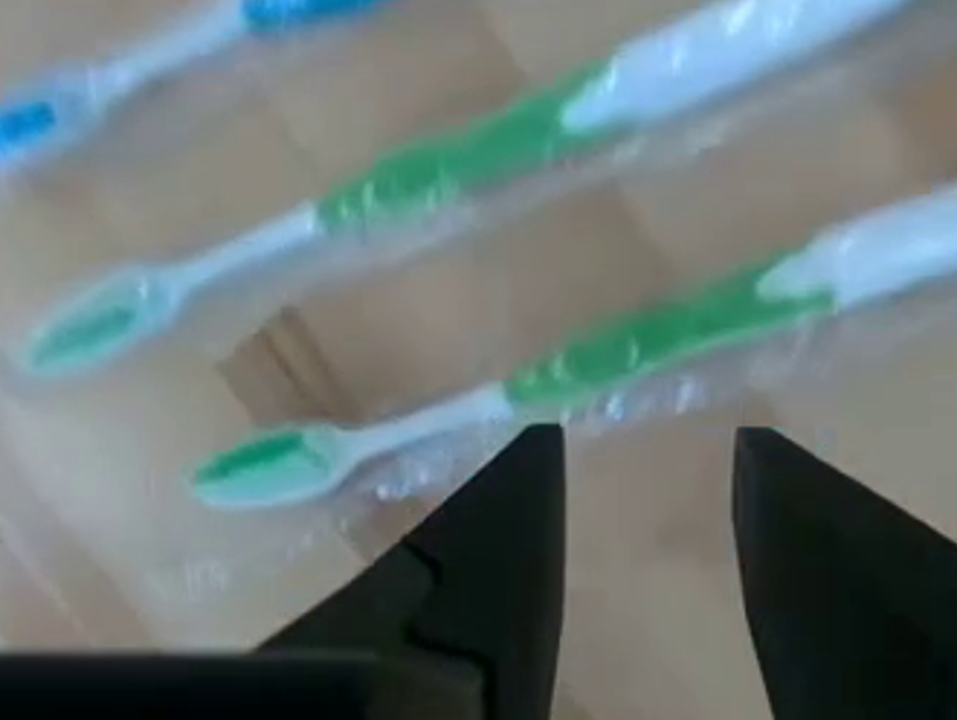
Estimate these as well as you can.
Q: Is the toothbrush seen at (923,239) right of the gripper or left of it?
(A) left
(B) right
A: (B) right
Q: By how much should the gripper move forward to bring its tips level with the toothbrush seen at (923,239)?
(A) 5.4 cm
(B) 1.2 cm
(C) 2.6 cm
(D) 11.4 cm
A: (A) 5.4 cm
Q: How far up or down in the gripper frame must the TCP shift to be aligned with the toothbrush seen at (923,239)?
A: Up by 1.0 cm.
